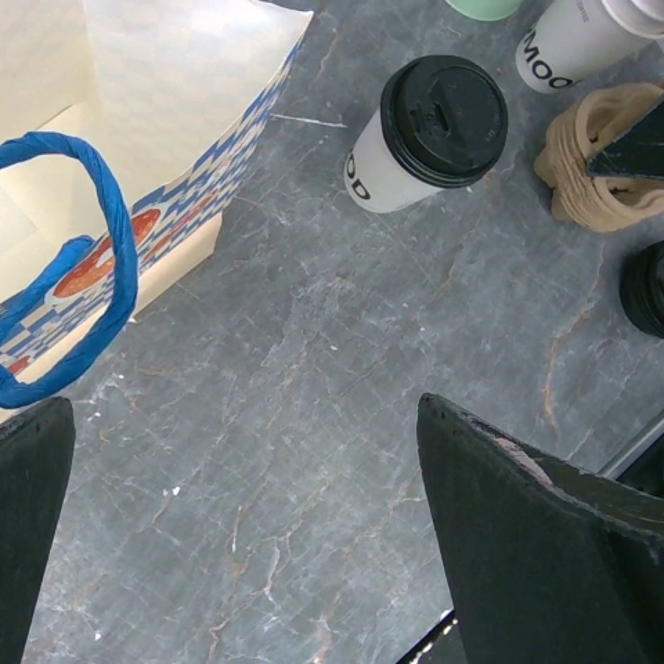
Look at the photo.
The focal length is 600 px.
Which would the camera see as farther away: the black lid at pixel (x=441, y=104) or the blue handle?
the black lid
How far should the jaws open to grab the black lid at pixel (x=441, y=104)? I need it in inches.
3.4 inches
